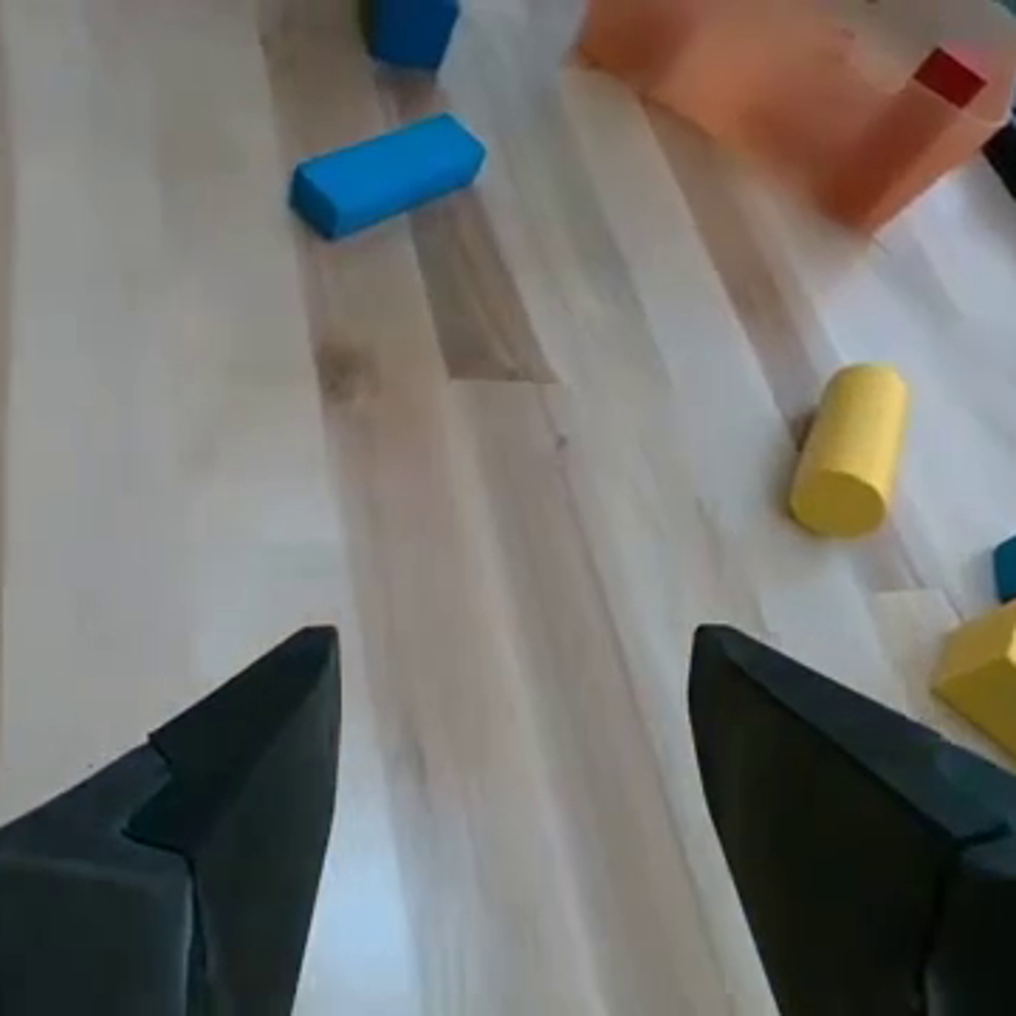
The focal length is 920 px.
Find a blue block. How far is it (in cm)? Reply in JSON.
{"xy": [368, 182], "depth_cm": 31.5}
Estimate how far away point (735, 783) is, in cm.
9.1
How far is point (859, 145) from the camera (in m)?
0.40
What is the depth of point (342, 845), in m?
0.21
